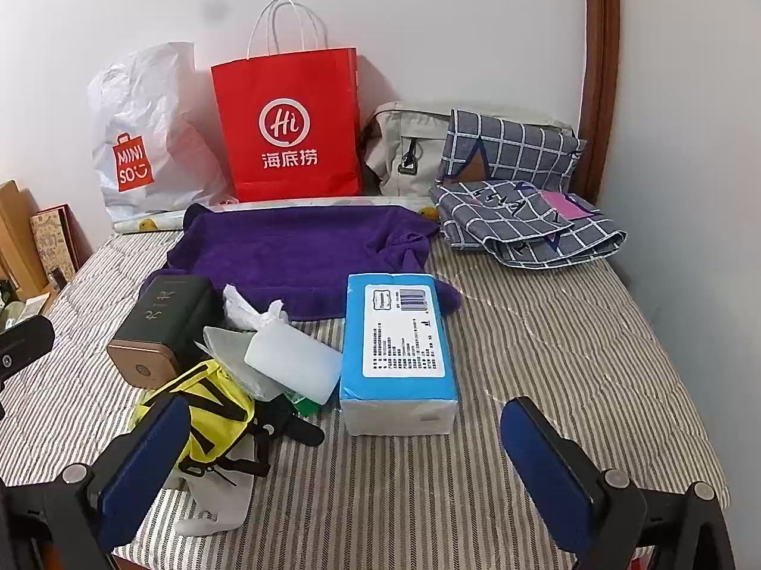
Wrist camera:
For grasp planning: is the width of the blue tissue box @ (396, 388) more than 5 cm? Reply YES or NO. YES
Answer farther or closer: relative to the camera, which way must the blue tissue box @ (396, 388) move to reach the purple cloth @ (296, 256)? farther
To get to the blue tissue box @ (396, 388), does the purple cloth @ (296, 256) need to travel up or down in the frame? down
